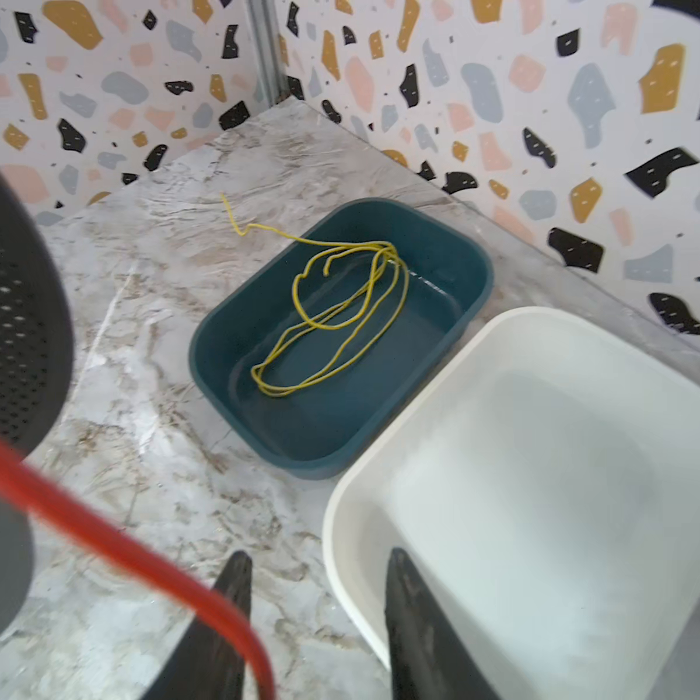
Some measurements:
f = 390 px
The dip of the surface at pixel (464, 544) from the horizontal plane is 0 deg.
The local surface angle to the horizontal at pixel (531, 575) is 0 deg.
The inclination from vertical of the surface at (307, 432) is 89 deg.
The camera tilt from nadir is 33 deg.
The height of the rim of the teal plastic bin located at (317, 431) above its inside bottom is 0.06 meters.
